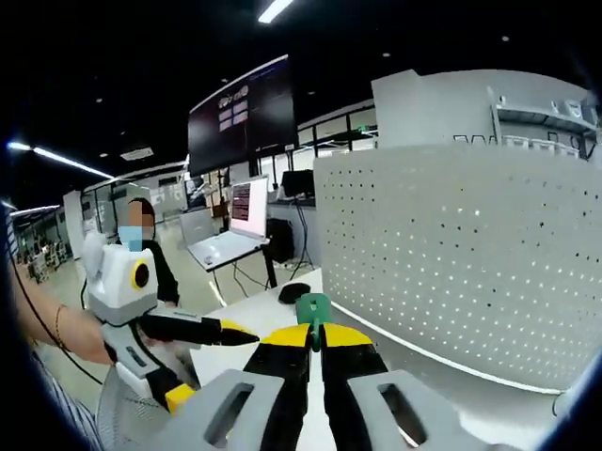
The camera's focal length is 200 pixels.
depth from camera for the green hook assembly located at (313, 309) 118 mm
How far from the camera would you say the white pegboard located at (471, 254) is? 211 mm
How far away does point (426, 170) sit from the point where this was shot? 243 mm
Camera distance of point (275, 300)? 556 mm
Find which of point (159, 318) and point (369, 107) lies farther from the camera. Point (369, 107)
Judging from the image, how far is point (334, 123) from the white pegboard located at (471, 254)? 4632 mm
Taking 6500 mm as the threshold, is point (362, 132) beyond it from the camera? Nope
Depth to point (334, 123), please. 4090 mm
